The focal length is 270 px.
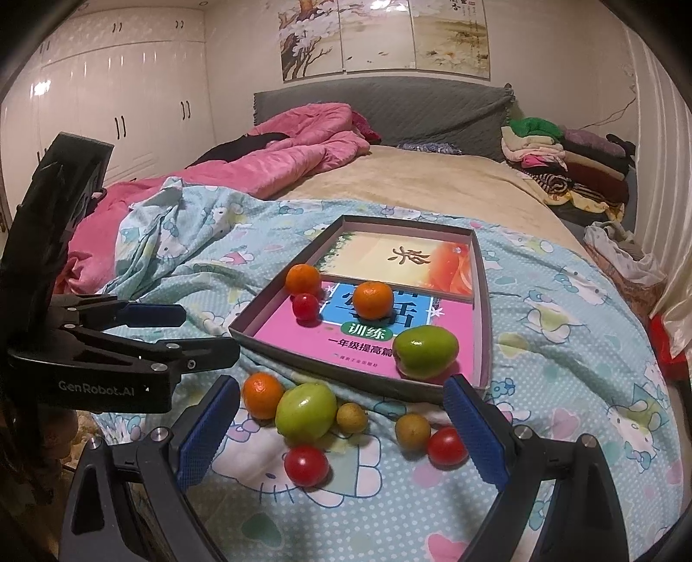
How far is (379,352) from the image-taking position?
23.4 centimetres

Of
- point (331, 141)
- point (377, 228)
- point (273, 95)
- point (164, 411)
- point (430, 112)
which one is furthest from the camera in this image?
point (273, 95)

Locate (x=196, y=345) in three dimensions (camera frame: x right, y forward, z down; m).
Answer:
(-0.078, 0.124, 0.022)

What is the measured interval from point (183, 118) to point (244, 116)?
2.108 feet

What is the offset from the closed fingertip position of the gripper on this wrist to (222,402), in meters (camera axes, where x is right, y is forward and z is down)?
(-0.049, -0.036, 0.003)

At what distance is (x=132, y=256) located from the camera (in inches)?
12.48

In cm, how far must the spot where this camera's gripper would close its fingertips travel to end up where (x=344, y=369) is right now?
6.2

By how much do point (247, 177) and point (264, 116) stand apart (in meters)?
1.888

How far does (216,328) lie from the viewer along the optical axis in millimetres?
245

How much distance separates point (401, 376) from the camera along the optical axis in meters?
0.209

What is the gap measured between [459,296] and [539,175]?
1.429 m

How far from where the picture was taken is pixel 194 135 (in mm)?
1989

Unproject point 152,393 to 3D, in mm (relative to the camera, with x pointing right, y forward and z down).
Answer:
(-73, 78, 35)

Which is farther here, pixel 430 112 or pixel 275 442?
pixel 430 112

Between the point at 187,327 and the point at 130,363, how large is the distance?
20.9 centimetres

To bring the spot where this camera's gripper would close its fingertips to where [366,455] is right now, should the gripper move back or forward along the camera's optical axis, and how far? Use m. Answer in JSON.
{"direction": "forward", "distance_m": 0.047}

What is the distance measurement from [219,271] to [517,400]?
0.385 meters

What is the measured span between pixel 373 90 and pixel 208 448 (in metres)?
2.240

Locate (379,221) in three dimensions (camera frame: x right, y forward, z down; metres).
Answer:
(0.059, 0.426, -0.135)

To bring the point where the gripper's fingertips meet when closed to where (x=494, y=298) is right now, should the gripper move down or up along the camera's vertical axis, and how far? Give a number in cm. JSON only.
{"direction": "up", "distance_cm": 4.2}

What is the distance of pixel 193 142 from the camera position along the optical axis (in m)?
2.009

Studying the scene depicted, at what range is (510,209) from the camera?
575 mm

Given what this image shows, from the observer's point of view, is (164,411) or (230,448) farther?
(230,448)

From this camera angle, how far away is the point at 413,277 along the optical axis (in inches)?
12.20

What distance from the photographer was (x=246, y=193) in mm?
565

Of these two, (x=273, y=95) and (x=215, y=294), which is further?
(x=273, y=95)

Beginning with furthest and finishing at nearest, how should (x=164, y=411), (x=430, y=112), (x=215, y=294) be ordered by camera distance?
(x=430, y=112) > (x=215, y=294) > (x=164, y=411)
